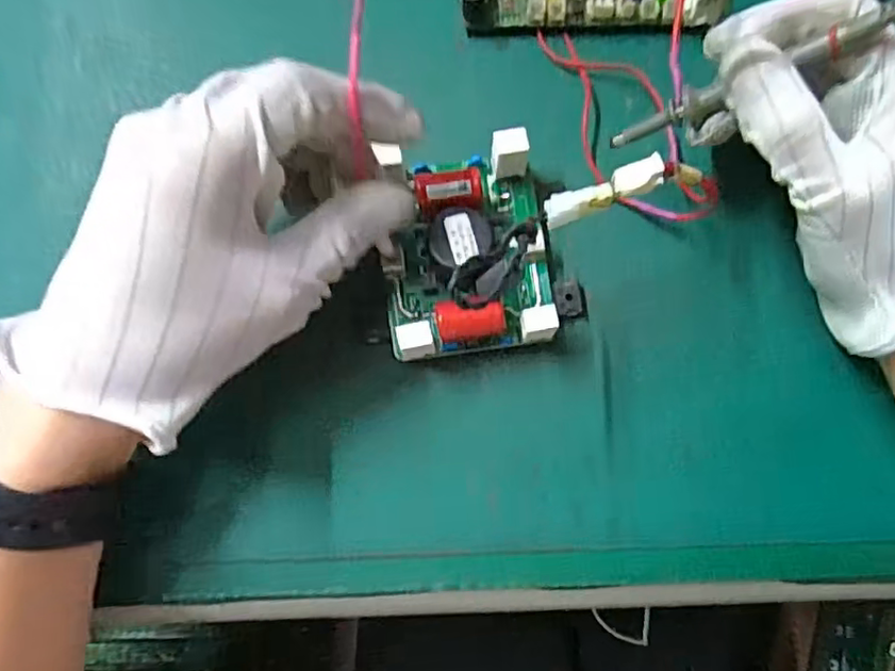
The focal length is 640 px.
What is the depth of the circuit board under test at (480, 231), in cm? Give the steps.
Edges: (500, 130), (530, 346)
Actual size ≈ 9.3 cm
Size in the image = √((530 − 500)² + (346 − 130)²) = 218 px
Distance from the camera = focal length × actual size ÷ size in the image = 640 × 9.3 ÷ 218 = 27.3 cm
